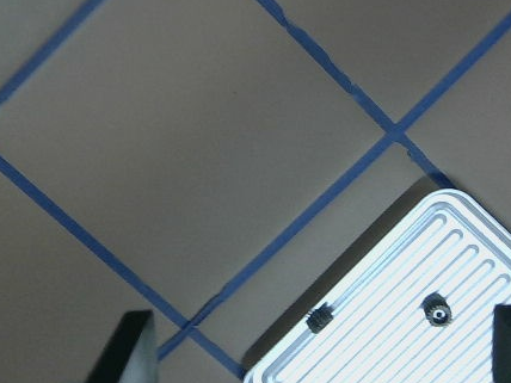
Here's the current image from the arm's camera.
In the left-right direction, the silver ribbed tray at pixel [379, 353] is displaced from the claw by 7.3 cm to the right.
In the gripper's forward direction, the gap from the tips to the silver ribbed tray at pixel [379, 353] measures 30.0 cm.
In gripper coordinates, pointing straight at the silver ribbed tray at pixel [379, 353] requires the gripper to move down.
